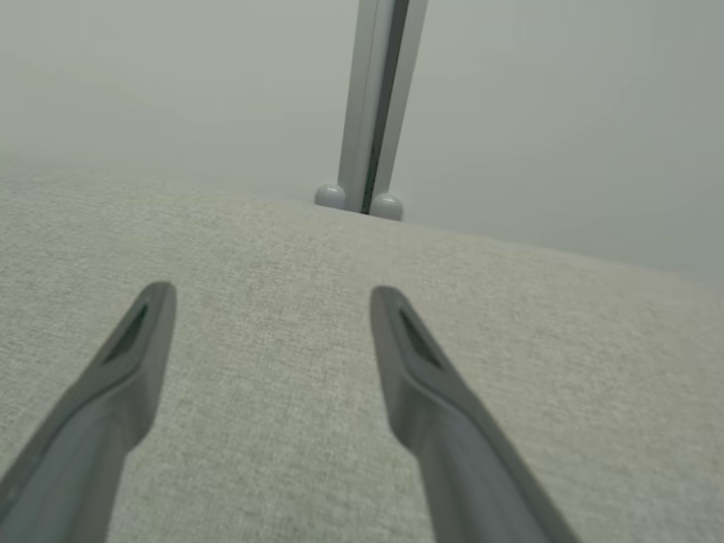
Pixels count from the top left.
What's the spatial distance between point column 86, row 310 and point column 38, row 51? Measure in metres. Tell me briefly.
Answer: ~0.556 meters
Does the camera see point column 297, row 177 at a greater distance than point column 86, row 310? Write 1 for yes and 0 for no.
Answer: 1
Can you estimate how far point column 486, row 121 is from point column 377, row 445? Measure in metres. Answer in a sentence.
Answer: It comes to 0.452 meters.
